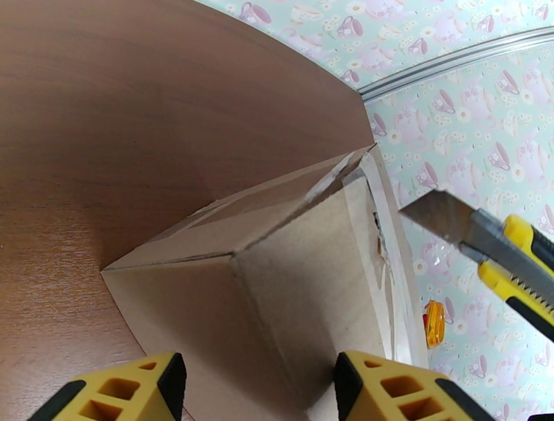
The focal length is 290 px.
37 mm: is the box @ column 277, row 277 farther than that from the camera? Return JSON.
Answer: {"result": true}
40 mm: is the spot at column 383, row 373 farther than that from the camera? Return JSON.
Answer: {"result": true}
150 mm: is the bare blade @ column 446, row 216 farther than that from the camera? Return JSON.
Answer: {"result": false}
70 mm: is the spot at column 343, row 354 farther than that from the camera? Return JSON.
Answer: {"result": true}
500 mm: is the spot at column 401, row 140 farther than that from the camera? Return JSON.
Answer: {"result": true}
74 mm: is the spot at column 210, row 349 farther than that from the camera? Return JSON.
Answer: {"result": true}
